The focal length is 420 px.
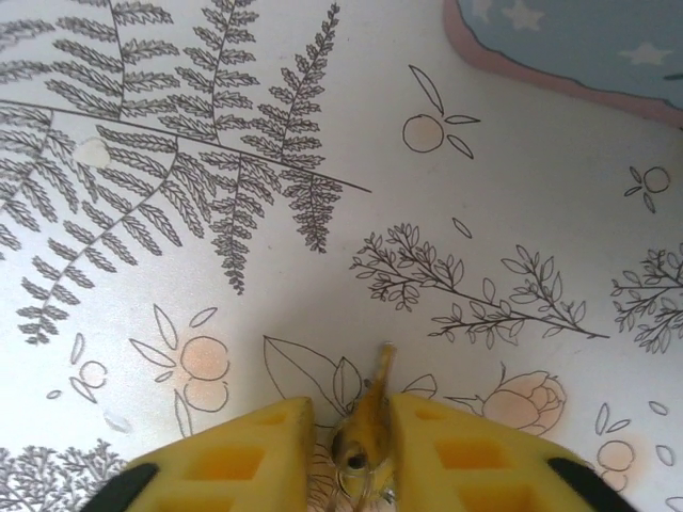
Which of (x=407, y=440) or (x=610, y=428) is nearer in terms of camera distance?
(x=407, y=440)

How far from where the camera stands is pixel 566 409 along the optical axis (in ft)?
0.311

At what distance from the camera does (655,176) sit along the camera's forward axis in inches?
3.51

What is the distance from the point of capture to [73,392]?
0.295ft

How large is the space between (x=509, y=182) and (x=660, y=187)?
0.034 m

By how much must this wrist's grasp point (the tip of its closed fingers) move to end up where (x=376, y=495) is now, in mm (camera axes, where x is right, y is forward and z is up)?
(6, 2, -19)

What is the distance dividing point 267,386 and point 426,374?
0.035 metres

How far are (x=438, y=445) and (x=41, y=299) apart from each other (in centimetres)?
8.5

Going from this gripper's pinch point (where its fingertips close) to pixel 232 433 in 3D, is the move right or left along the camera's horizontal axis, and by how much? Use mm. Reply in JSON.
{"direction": "left", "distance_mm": 21}

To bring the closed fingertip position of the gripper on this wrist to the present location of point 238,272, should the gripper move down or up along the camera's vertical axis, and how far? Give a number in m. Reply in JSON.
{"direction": "up", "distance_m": 0.032}

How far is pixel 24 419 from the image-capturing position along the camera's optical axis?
9.0 cm

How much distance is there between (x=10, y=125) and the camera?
0.083m

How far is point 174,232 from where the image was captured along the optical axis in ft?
0.284

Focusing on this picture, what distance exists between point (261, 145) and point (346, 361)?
0.161 ft

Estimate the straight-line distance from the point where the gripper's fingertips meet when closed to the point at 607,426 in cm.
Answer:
6.0

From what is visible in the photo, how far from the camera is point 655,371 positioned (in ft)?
0.311

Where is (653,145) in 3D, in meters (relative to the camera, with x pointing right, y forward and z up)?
(0.066, 0.088, 0.024)

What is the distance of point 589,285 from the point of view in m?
0.092

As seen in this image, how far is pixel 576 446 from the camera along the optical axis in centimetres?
9.6

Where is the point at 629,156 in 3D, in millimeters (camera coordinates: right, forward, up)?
(61, 88, 21)

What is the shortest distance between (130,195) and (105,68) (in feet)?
0.083

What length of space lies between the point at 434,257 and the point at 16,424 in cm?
9.8

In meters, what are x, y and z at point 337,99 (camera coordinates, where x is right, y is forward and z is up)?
(-0.001, 0.085, 0.032)
